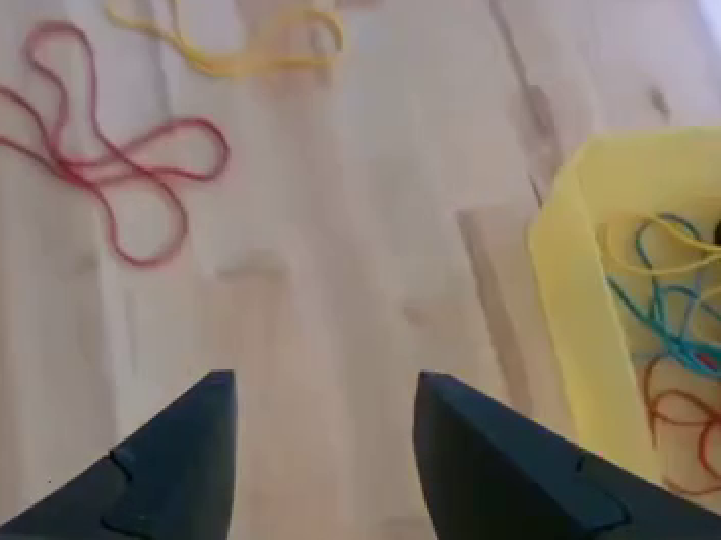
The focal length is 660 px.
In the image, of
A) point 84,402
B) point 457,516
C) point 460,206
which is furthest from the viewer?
point 460,206

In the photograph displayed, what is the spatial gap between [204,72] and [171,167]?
0.191ft

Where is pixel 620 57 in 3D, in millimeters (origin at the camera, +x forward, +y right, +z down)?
(388, 141, -116)

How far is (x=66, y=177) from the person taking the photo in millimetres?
316

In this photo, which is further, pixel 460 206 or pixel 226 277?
pixel 460 206

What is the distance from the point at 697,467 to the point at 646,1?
25.8cm

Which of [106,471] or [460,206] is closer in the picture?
[106,471]

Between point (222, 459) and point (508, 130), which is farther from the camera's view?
point (508, 130)

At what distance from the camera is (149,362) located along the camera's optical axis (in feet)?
0.965

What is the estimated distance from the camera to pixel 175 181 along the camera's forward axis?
32.4cm

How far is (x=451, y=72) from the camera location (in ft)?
1.211

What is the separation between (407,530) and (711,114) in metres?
0.275

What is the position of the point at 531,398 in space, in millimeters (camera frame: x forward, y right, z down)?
(317, 78, 60)

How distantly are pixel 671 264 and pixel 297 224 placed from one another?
184mm

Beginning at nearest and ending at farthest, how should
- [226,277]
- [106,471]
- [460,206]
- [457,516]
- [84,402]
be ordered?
[106,471] < [457,516] < [84,402] < [226,277] < [460,206]

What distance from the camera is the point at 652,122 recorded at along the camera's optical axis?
37.7 centimetres

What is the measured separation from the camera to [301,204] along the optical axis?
33.1 centimetres

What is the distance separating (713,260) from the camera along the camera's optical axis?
347mm

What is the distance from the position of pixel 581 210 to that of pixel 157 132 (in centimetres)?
20.4

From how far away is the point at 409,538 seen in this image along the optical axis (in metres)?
0.288

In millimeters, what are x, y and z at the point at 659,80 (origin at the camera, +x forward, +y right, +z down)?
(387, 161, -103)

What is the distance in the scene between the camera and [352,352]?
0.311m

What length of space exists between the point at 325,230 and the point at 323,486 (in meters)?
0.121
